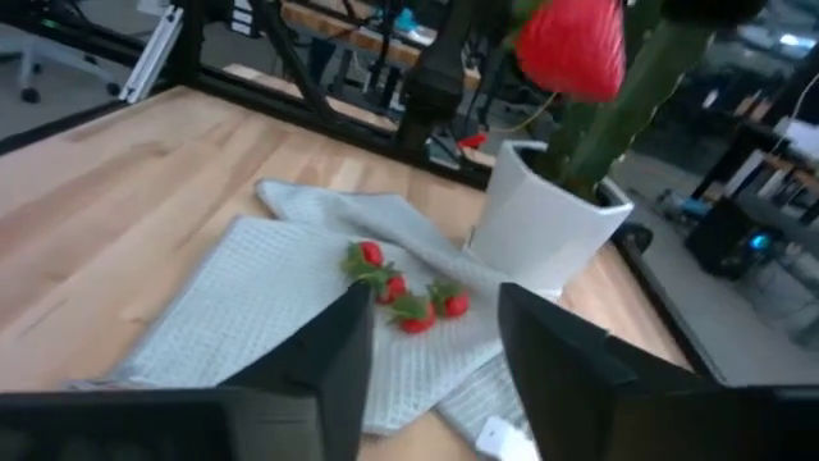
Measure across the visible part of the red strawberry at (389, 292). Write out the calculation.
True size ~ 2.9 cm
Edge pixels: (380, 302), (403, 279)
Apparent size = sqrt((403 - 380)**2 + (302 - 279)**2) = 33 px
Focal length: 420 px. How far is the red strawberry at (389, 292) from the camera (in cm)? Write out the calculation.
Distance = focal length * true size / apparent size = 420 * 2.9 / 33 = 36.9 cm
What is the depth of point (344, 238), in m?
0.411
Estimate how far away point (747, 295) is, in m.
2.904
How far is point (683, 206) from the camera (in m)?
3.639
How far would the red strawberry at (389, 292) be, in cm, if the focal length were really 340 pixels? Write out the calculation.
Distance = focal length * true size / apparent size = 340 * 2.9 / 33 = 29.9 cm
